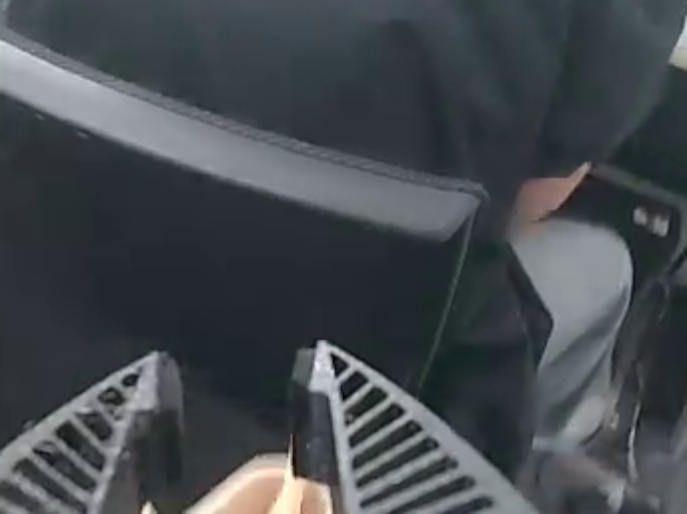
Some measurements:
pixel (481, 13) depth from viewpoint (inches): 17.0
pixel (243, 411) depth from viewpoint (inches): 18.3
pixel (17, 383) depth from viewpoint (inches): 17.2
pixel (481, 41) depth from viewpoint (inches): 17.3
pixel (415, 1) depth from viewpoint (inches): 16.6
